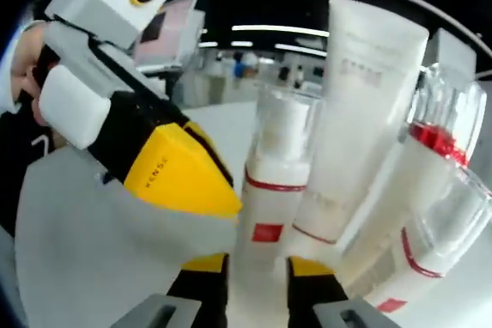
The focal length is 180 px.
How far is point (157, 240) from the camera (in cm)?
12.5
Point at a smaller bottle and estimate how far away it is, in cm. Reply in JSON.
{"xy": [280, 152], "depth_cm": 6.9}
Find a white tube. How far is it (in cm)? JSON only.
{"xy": [376, 49], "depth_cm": 6.4}
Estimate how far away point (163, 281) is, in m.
0.098
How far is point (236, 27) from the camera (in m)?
3.146
